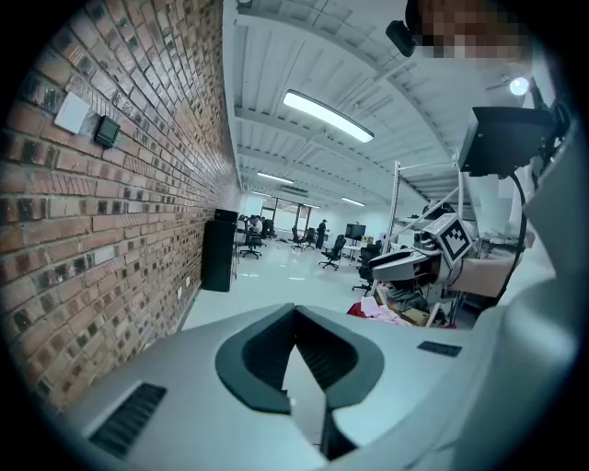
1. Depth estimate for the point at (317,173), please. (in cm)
463.2cm
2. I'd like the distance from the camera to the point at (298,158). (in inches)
159.7in
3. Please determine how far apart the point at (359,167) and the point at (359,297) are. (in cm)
363.8cm
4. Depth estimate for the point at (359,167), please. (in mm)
3736mm
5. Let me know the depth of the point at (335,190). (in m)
5.541m
